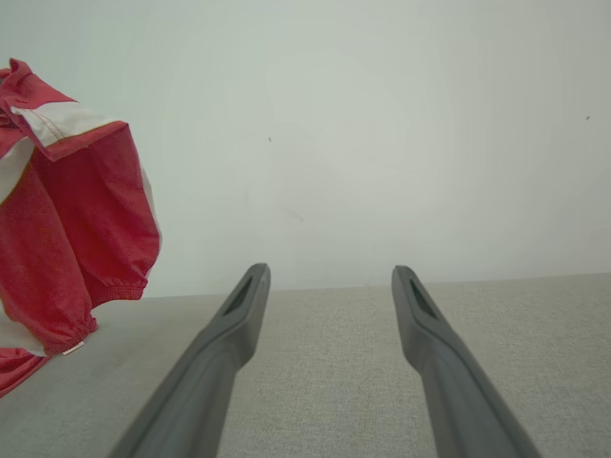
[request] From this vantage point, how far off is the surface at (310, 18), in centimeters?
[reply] Roughly 58.7 centimeters
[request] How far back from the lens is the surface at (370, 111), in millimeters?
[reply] Roughly 590 millimeters
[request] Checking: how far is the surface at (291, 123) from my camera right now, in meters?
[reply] Roughly 0.639 meters
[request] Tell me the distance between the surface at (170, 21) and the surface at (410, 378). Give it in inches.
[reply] Roughly 30.1 inches
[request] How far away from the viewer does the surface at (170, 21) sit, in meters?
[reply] Roughly 0.665 meters
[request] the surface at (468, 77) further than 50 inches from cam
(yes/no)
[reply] No
